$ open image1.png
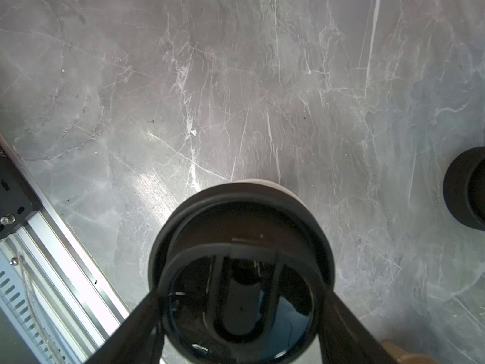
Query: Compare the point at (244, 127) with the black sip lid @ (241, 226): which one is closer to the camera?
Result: The black sip lid @ (241, 226).
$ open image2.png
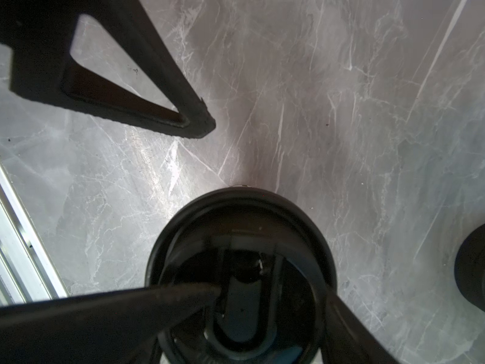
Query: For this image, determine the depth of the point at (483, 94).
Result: Around 7.2 in.
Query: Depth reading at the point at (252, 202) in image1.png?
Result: Around 3.5 in.
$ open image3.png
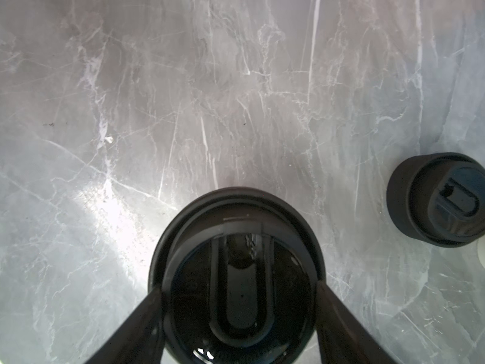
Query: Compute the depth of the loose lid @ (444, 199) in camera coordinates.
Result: Around 7.6 in.
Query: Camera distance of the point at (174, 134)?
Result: Around 8.1 in.
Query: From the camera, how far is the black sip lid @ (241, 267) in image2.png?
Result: Around 3.2 in.
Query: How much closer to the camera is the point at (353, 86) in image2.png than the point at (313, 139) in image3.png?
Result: 1.4 in.
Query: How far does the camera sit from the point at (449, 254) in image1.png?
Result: Around 9.5 in.
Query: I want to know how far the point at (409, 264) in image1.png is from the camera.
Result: Around 9.6 in.
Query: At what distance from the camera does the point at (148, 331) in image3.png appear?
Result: Around 2.9 in.
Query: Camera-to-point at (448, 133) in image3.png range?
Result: Around 9.4 in.
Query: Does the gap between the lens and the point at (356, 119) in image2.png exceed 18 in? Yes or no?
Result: No.
